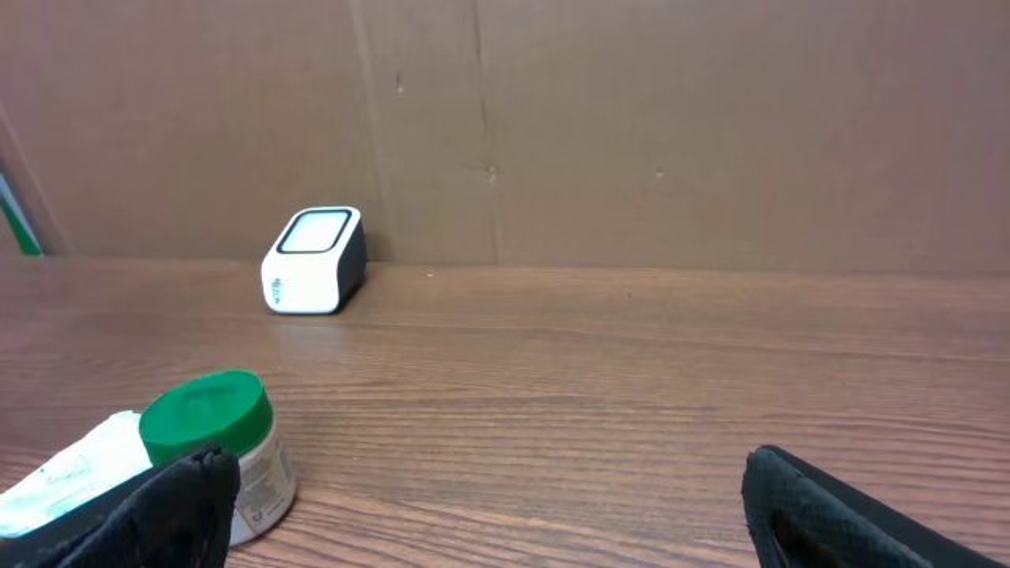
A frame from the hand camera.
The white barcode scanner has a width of 11.1 centimeters.
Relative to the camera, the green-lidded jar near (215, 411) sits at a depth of 28.6 centimeters.
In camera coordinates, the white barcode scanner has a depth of 54.9 centimeters.
